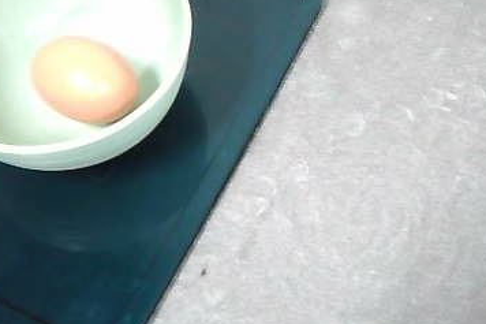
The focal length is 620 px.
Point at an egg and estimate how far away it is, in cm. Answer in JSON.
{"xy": [81, 74], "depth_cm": 30.7}
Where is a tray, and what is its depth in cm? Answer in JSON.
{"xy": [59, 259], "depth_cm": 30.7}
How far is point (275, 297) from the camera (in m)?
0.303
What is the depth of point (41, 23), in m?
0.333
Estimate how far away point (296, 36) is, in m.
0.361
